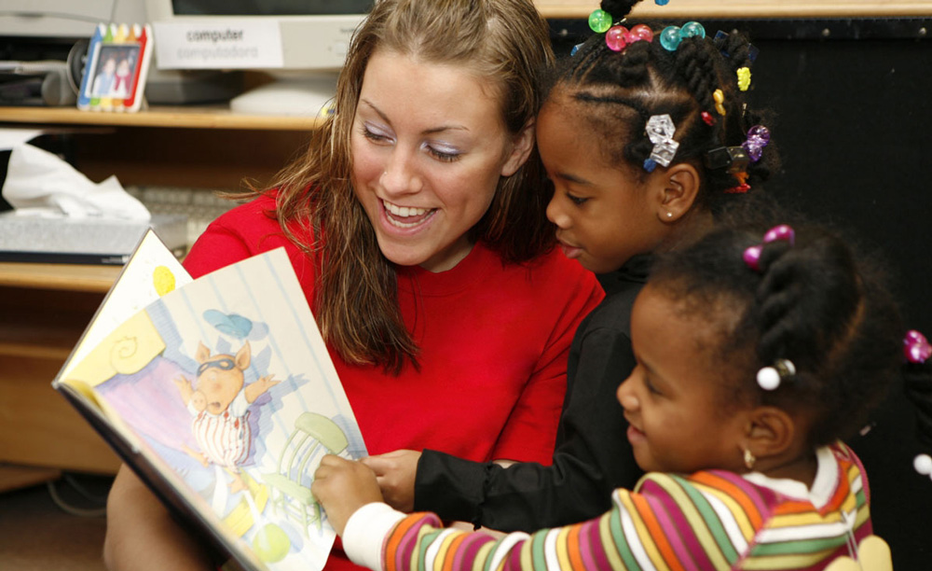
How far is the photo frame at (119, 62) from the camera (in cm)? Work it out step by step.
Edges: (115, 23), (115, 111)
Physical size ~ 18.5 cm
Size in pixels = 111 - 23 = 88 px
Focal length ~ 880 px
Depth = focal length * physical size / size in pixels = 880 * 18.5 / 88 = 185.0 cm
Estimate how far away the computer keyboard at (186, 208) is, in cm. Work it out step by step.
Edges: (129, 192), (245, 199)
Physical size ~ 26.6 cm
Size in pixels = sqrt((245 - 129)**2 + (199 - 192)**2) = 116 px
Depth = focal length * physical size / size in pixels = 880 * 26.6 / 116 = 201.8 cm
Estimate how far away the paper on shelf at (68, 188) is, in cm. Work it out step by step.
Edges: (8, 165), (150, 220)
Physical size ~ 31.9 cm
Size in pixels = sqrt((150 - 8)**2 + (220 - 165)**2) = 152 px
Depth = focal length * physical size / size in pixels = 880 * 31.9 / 152 = 184.7 cm
